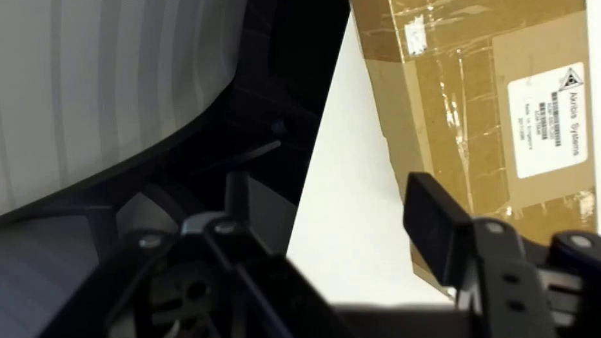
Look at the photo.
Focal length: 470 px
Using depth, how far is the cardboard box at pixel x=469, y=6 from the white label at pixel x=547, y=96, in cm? I'd say 9 centimeters.
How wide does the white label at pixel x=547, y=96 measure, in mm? I'd say 52 millimeters.
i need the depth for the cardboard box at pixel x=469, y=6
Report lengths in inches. 12 inches, roughly.
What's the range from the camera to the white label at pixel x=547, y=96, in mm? Somewhere near 328 millimeters.
